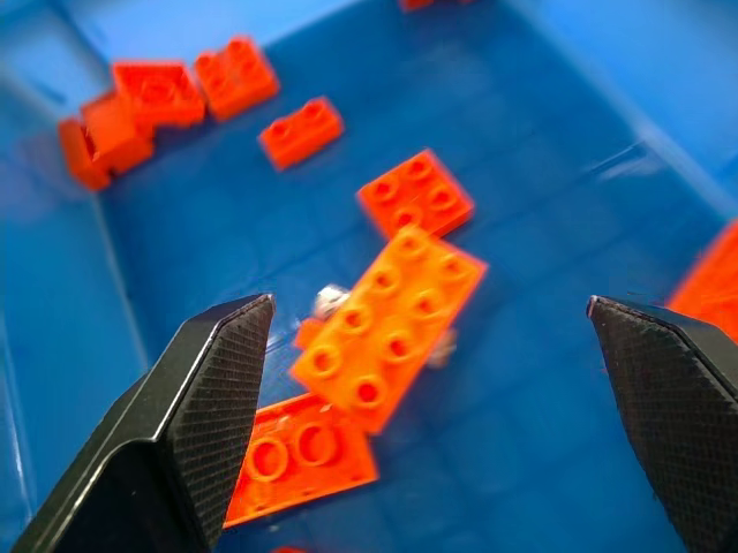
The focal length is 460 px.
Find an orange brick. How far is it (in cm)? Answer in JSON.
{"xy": [390, 327], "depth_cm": 14.5}
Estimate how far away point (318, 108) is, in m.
0.203
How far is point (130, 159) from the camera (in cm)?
21.1
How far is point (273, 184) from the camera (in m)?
0.202
